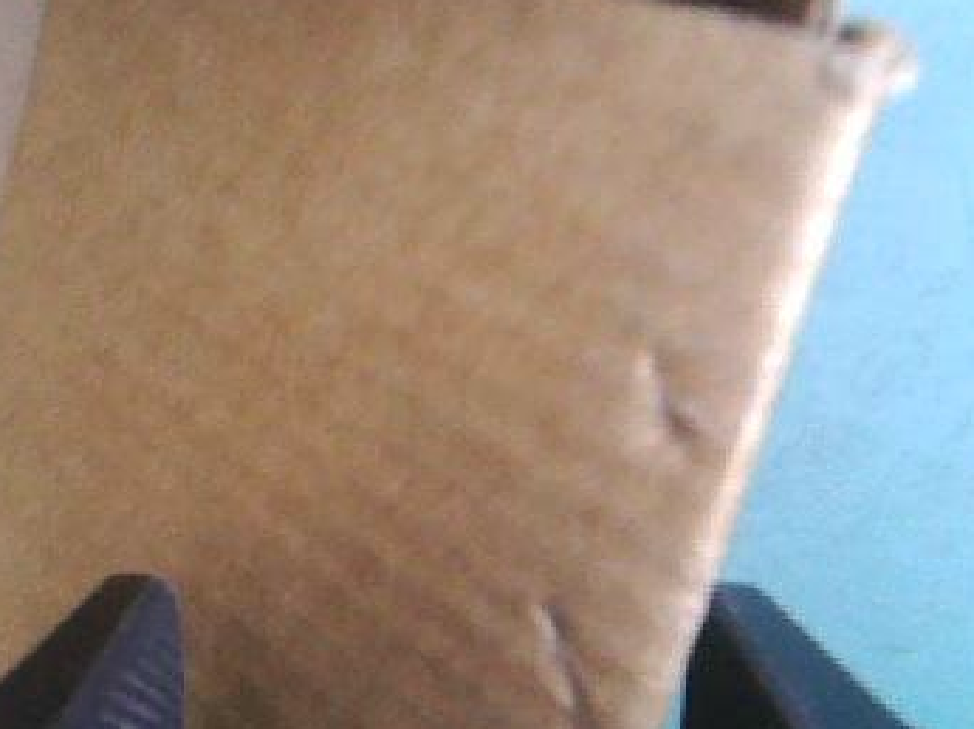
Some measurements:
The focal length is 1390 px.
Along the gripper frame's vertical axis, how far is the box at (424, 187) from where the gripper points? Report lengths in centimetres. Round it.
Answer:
up: 4 cm
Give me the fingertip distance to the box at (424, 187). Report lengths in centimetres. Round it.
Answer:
4 cm
